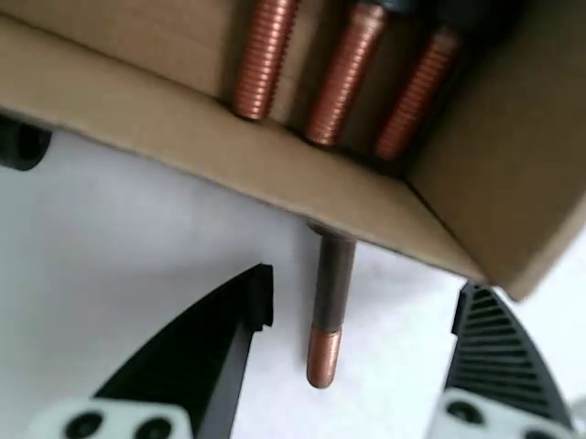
> What's the distance between the spot at pixel [252, 14] and the copper-tipped bolt at [328, 315]? Answer in metres.
0.087
> What's the distance from my viewpoint to the copper-tipped bolt at [328, 315]? Answer in metres.
0.129
> If I'm looking through this camera, how far away is the spot at pixel [56, 25]? Answer in metres.
0.102
> Is it the spot at pixel [277, 147] or the spot at pixel [13, 421] that's closer to the camera?
spot at pixel [277, 147]
